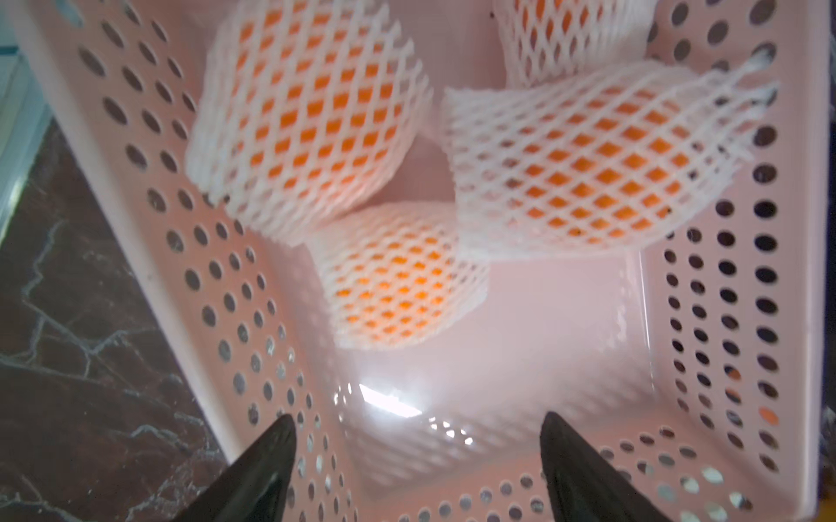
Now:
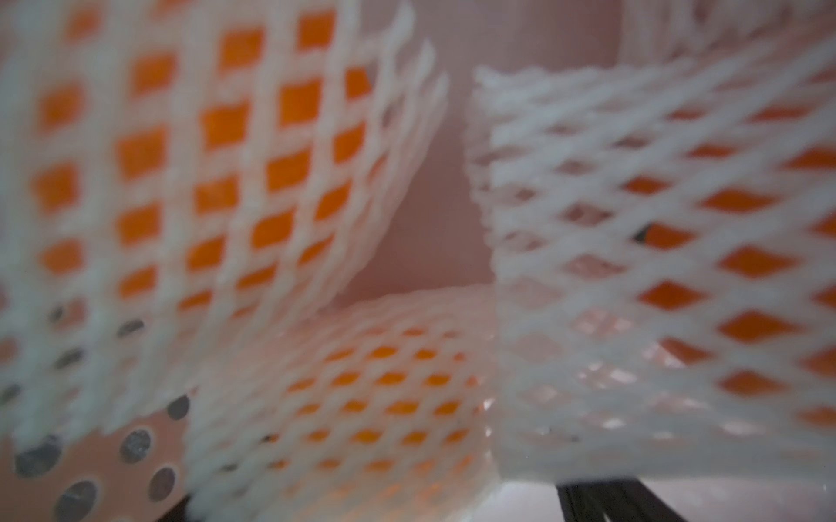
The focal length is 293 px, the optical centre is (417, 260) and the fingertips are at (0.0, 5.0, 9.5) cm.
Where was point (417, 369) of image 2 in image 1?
[422, 234]
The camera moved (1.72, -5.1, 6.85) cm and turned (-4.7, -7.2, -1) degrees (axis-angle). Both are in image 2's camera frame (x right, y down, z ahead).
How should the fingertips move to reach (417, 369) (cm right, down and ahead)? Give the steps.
Same point in image 1: (422, 234)
Lens distortion: small
With the camera's turn undone = (422, 234) rotated by (4.7, 7.2, 1) degrees = (460, 210)
Disparity in y = 210 - 369 = -159 px
Pixels from centre = 210 - 260 = -50 px
Depth = (focal length · move down - pixels from centre · move ahead) / disparity = (293 · (-5.1) - (-50) · 6.85) / (-159) = (-1494.3 - (-342.5)) / (-159) = -1151.8 / (-159) = 7.2 cm
Right of the camera ≈ 0.0 cm
Down from the camera ≈ 2.5 cm
From the fingertips = (right, down, depth) - fingertips = (0.0, 2.5, 7.2) - (0.0, 5.0, 9.5) = (0.0, -2.5, -2.3) cm
Would closing now pinch that exact spot? no
